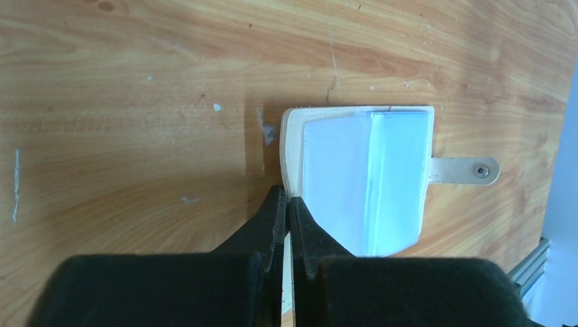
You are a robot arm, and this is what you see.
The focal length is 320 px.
* **larger camera distance the point at <551, 140> or the holder at <290, 147>:** the point at <551, 140>
* **the point at <124, 117> range from camera:** 4 in
* **the point at <400, 46> z-depth:** 8 in
* **camera-to-point at <112, 126> distance:** 4 in
* **3D distance between the holder at <290, 147> and the point at <214, 284>:** 4 in
* **camera depth of the point at <551, 310>:** 26 in
